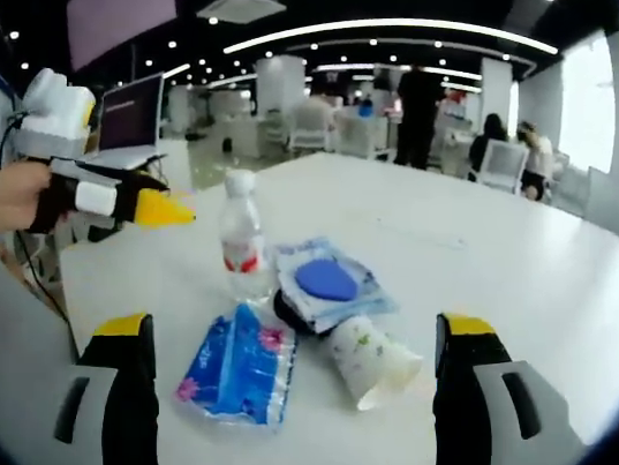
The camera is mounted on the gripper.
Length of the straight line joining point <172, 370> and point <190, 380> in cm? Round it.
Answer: 3
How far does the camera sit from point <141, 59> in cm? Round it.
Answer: 332
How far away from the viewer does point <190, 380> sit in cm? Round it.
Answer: 19
